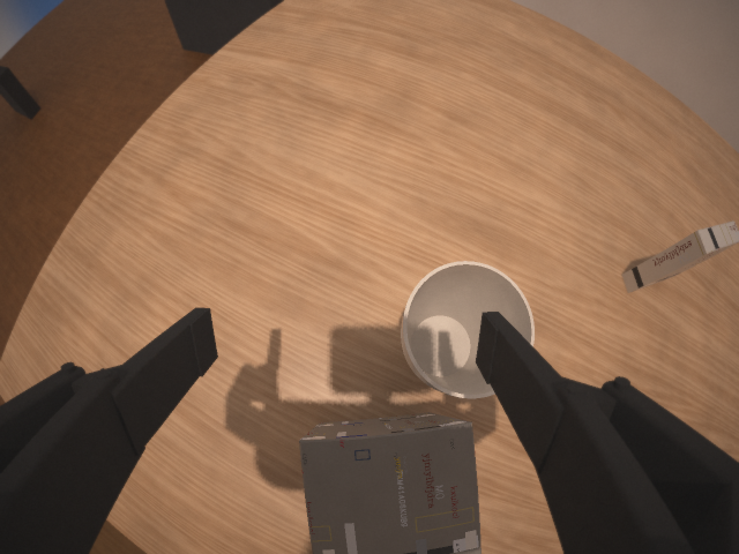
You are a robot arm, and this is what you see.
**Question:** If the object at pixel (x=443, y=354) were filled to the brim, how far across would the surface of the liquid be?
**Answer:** 6.8 centimeters

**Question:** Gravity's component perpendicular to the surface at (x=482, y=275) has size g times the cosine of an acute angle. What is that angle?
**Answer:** 86°

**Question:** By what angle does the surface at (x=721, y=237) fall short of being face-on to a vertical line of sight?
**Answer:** 0°

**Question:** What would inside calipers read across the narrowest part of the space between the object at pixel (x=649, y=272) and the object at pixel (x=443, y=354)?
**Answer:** 15.2 centimeters

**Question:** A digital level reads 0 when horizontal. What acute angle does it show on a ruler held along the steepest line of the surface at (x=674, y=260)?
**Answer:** 90°

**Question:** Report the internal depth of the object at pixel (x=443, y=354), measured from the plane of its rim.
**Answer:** 6.9 centimeters

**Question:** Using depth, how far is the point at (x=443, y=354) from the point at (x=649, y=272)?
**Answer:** 19.1 centimeters

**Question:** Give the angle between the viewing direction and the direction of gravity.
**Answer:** 19°

